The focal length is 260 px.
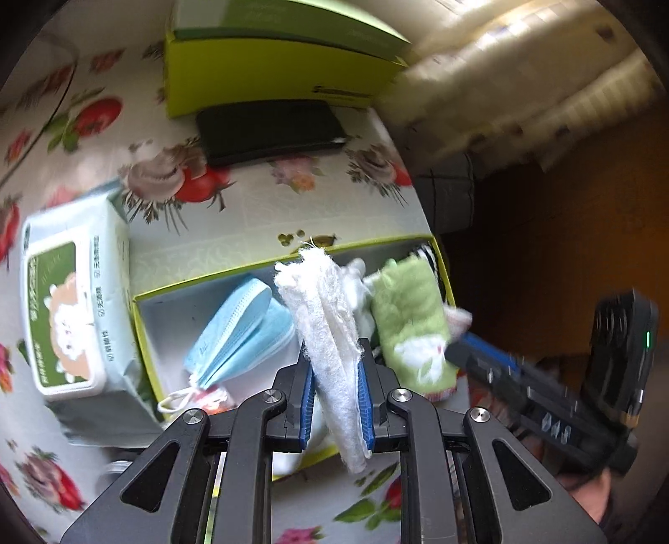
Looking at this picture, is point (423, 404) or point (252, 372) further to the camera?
point (252, 372)

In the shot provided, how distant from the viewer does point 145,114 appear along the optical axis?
0.173m

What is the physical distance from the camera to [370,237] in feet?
0.865

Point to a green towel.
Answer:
(412, 322)

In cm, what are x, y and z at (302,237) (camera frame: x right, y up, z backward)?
(-2.8, 4.0, -22.9)

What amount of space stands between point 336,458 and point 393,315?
147 mm

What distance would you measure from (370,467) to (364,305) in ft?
0.584

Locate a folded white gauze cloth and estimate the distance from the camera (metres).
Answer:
(322, 318), 0.091 metres

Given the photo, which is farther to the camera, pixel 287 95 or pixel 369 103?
pixel 369 103

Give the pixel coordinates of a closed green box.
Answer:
(268,63)

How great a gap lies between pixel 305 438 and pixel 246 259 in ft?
0.533

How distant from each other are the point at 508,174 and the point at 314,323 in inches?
32.80

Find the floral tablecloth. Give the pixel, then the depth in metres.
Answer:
[251,201], 0.213 metres

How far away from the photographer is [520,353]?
0.811 metres

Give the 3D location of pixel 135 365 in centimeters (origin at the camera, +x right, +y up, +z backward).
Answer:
(-11.7, -5.0, -11.3)

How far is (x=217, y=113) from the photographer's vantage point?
20.2 centimetres

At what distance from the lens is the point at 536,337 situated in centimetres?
73.8

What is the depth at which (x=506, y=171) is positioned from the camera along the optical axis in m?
0.611

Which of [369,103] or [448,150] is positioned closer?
[369,103]

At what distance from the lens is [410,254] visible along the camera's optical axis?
26.3 centimetres

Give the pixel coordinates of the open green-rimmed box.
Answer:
[209,278]

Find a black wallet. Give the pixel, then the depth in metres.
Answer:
[268, 130], 0.224 metres

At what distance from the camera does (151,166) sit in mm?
174
